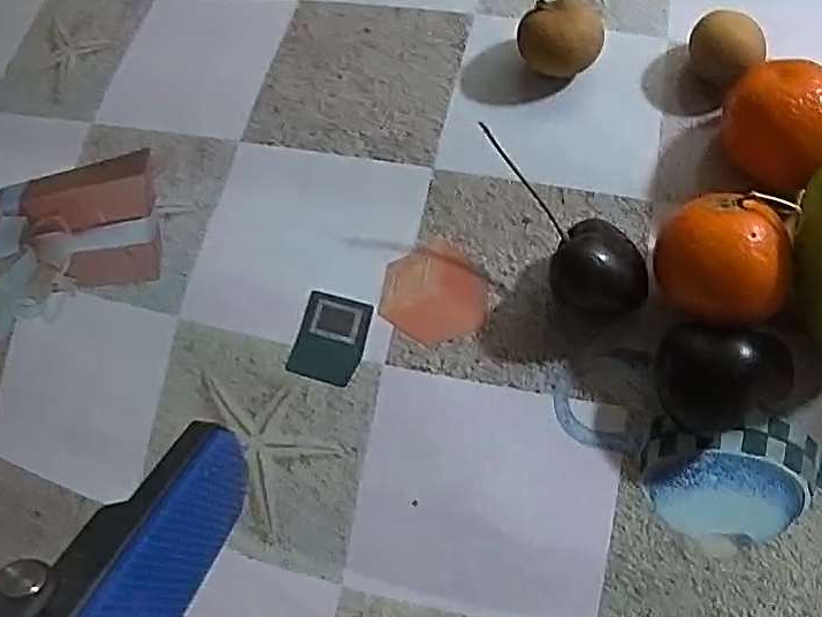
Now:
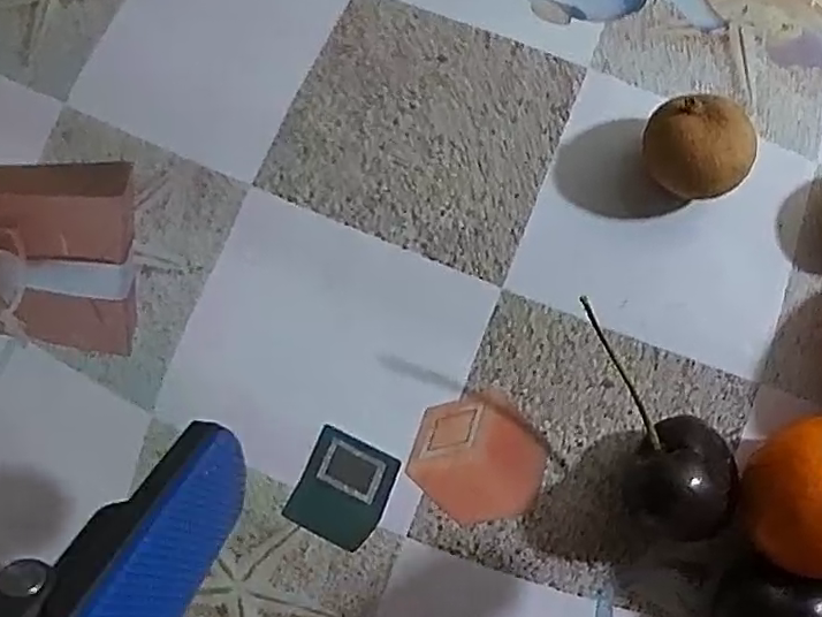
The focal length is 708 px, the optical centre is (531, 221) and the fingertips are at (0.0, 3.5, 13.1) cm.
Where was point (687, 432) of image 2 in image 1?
[591, 228]
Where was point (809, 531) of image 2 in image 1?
[712, 272]
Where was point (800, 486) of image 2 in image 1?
[689, 233]
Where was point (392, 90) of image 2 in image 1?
[333, 57]
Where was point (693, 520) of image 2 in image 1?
[609, 287]
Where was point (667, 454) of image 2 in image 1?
[574, 240]
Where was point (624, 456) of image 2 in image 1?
[549, 267]
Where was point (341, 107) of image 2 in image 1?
[298, 76]
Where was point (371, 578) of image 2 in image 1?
[361, 406]
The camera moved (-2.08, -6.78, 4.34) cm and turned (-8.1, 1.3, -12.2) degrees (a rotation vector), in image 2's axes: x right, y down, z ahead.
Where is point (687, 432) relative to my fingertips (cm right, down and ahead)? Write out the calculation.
Same point in image 1: (591, 228)
Lens distortion: small
Without the rotation = (591, 228) rotated by (8.1, -1.3, 12.2) degrees = (583, 139)
Shift in y = 139 - 432 = -293 px
Pixels from centre = 139 - 221 = -82 px
Depth = (focal length * move down - pixels from centre * move ahead) / shift = (708 * (-6.78) - (-82) * 4.34) / (-293) = (-4800.24 - (-355.88)) / (-293) = -4444.36 / (-293) = 15.2 cm
Right of the camera: about 3.5 cm
Down from the camera: about 4.7 cm
From the fingertips = (right, down, depth) - fingertips = (3.5, 4.7, 15.2) - (0.0, 3.5, 13.1) = (3.5, 1.2, 2.1) cm
Between the fingers? no
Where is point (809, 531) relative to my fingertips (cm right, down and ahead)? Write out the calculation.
Same point in image 1: (712, 272)
Lens distortion: too large to triangulate
Estimated depth: about 12.6 cm
Right of the camera: about 5.7 cm
Down from the camera: about 6.3 cm
From the fingertips = (right, down, depth) - fingertips = (5.7, 6.3, 12.6) - (0.0, 3.5, 13.1) = (5.7, 2.8, -0.5) cm
Between the fingers? no
